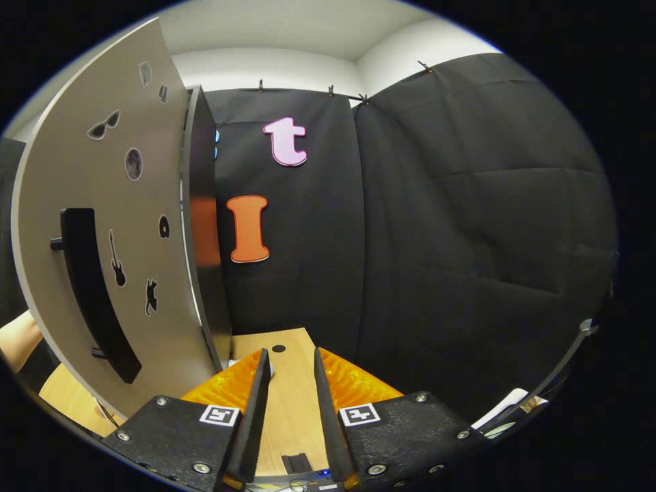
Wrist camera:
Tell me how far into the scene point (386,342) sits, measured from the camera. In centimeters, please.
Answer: 29.3 cm
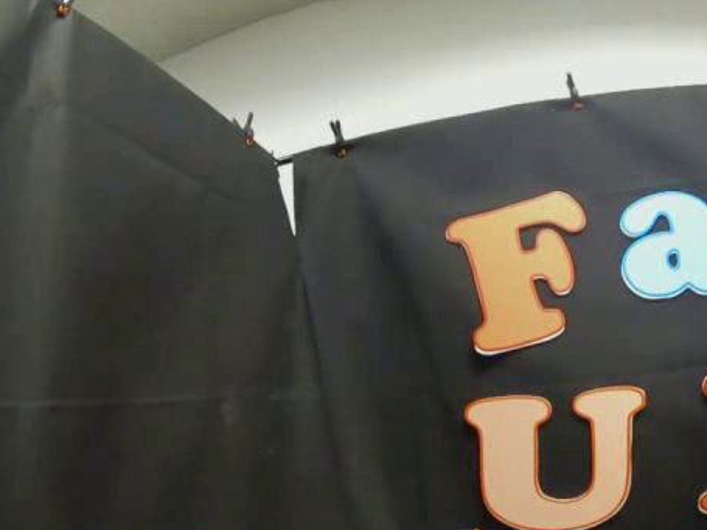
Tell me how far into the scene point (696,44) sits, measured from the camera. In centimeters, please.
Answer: 135.5 cm
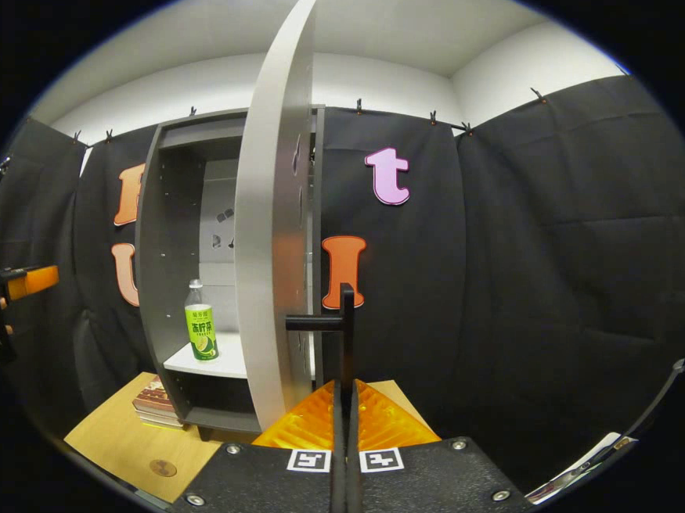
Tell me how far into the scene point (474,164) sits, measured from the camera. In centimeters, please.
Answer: 29.5 cm
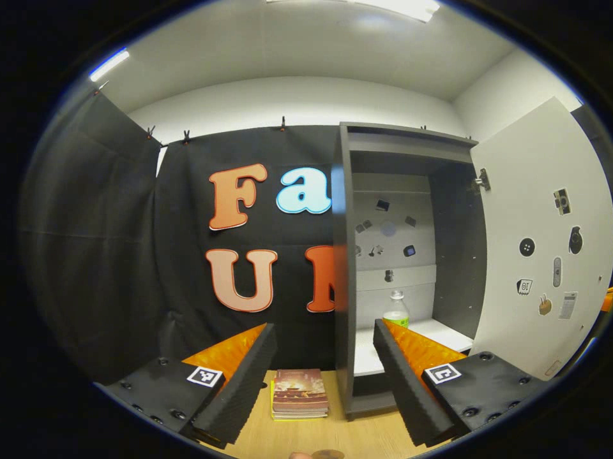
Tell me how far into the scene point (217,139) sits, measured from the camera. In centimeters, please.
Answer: 94.8 cm
